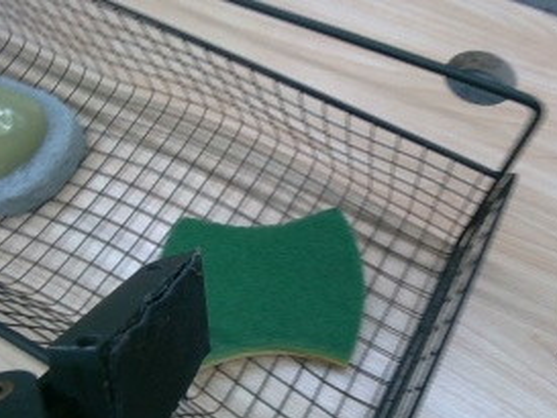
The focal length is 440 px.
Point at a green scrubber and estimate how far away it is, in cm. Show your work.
Position in the image: (284, 278)
Opposite edges: (261, 227), (268, 353)
Span in the image = √((268 - 261)² + (353 - 227)²) = 126 px
Physical span ≈ 6.2 cm
Distance = focal length · physical span / span in the image = 440 · 6.2 / 126 = 21.7 cm
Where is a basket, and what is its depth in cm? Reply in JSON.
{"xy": [223, 143], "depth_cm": 27.4}
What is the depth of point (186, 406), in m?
0.212
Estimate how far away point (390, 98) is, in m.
0.292
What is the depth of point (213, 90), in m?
0.291
